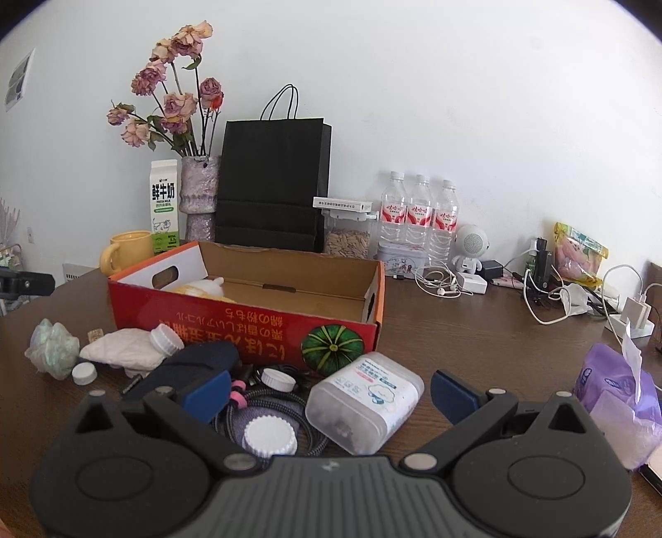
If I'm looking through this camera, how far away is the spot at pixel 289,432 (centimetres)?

Its depth is about 21.0 cm.

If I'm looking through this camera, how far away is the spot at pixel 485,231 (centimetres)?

Its depth is about 71.3 cm.

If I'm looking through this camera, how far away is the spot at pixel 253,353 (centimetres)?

Its depth is about 30.6 cm.

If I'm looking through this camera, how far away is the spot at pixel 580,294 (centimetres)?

Its depth is about 52.8 cm.

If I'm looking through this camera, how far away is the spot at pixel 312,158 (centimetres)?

Its depth is about 61.6 cm.

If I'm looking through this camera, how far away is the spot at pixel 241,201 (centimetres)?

Its depth is about 68.3 cm.

